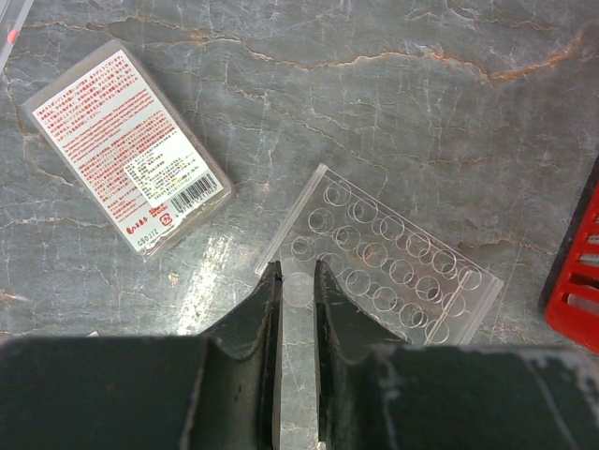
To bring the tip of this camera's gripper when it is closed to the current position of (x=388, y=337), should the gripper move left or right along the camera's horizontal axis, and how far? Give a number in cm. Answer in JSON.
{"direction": "right", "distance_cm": 2.0}

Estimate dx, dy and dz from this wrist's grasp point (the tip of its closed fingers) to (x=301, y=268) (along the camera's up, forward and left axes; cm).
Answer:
(-0.8, 9.0, 0.0)

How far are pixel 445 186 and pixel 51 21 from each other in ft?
0.913

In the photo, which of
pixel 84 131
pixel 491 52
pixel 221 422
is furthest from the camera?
pixel 491 52

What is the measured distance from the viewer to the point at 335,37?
24.5cm

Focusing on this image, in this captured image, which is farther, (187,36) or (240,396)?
(187,36)

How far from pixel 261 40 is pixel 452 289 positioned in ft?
0.677

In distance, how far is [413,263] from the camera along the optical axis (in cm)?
23.8

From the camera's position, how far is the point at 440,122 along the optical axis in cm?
25.1

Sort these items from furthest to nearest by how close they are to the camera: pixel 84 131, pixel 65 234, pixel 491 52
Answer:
pixel 491 52
pixel 65 234
pixel 84 131

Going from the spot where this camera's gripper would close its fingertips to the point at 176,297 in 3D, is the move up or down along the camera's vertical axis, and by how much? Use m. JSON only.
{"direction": "down", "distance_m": 0.027}

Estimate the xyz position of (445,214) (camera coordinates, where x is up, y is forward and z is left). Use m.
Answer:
(0.008, 0.252, -0.097)

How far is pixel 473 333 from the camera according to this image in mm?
236

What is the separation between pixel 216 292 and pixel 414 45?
0.214 metres

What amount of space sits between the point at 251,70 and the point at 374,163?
102mm

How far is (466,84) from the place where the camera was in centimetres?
25.2

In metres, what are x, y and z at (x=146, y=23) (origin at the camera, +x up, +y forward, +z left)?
(0.131, 0.235, 0.103)

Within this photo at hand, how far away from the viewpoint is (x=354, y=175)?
247mm

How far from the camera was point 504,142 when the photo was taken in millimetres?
255

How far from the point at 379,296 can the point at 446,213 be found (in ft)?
0.246

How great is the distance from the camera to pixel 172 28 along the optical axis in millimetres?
236

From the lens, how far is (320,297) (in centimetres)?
11.0

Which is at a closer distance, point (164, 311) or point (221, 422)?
point (221, 422)

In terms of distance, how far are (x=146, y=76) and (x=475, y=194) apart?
8.81 inches

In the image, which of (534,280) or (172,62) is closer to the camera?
(172,62)

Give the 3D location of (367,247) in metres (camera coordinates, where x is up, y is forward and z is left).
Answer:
(-0.014, 0.238, -0.040)

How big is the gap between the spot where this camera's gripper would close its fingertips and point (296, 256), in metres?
0.090
